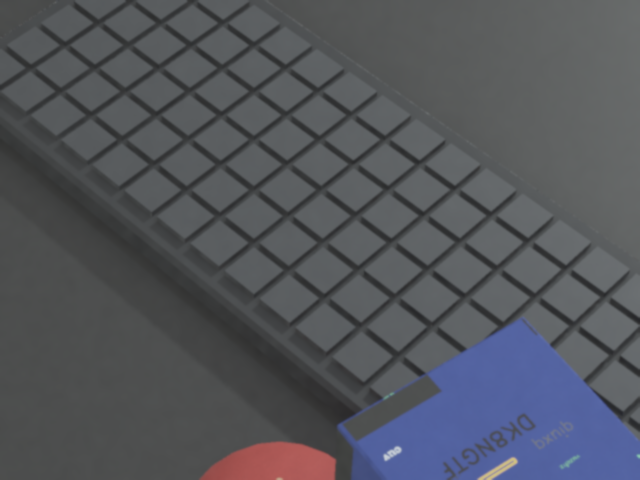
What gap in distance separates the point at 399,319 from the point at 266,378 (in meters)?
0.055

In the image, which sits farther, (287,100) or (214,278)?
(287,100)

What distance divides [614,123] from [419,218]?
0.360 feet

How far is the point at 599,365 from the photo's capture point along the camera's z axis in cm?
64.0

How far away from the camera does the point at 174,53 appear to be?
73.3 cm

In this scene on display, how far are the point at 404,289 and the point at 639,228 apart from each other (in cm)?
10.8

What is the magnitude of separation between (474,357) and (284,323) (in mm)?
197

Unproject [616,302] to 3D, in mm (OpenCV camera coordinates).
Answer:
(113, 24, 658)

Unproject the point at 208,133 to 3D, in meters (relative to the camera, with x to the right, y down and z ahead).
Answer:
(-0.046, -0.044, 0.705)

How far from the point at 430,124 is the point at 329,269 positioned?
89 millimetres

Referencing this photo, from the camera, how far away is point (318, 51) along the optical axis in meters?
0.735

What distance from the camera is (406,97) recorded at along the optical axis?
2.439 feet

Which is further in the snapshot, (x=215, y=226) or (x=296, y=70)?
(x=296, y=70)

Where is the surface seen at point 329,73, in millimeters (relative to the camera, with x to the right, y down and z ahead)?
(4, -70, 728)

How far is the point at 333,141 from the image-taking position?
2.309ft

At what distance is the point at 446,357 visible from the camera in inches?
25.16

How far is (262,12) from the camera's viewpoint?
0.749 meters

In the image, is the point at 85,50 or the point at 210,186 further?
the point at 85,50

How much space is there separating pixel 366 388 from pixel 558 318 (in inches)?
3.13

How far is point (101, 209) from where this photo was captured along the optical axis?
0.688 m

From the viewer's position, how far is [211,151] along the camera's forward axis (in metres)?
0.699
